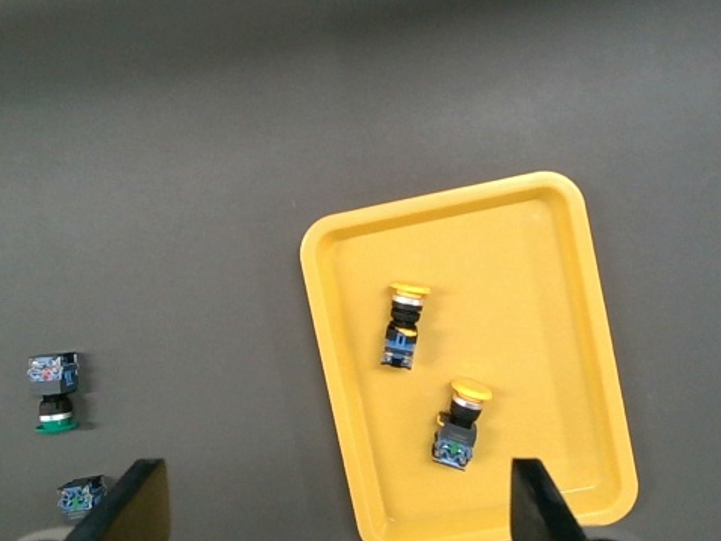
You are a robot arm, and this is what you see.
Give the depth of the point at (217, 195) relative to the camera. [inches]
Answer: Looks like 23.2 inches.
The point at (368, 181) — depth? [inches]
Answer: Roughly 22.6 inches from the viewpoint.
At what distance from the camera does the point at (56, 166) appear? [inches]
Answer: About 23.8 inches from the camera.
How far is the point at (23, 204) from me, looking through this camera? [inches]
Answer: Around 24.0 inches.
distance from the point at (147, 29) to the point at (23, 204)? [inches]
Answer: That's roughly 8.8 inches.
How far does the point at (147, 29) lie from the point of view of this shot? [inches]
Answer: Estimated at 23.2 inches.
